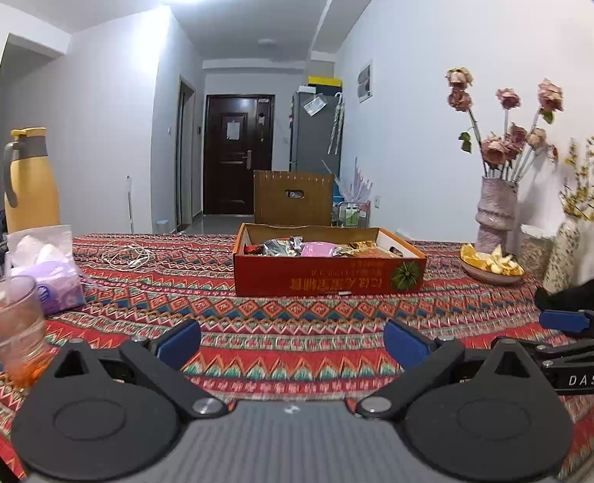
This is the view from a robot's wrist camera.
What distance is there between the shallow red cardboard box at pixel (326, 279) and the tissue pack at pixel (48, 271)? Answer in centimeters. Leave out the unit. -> 43.9
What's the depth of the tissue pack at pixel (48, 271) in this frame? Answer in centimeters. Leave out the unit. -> 31.0
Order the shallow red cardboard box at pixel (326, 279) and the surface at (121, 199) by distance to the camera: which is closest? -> shallow red cardboard box at pixel (326, 279)
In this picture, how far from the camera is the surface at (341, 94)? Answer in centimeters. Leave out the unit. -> 295.0
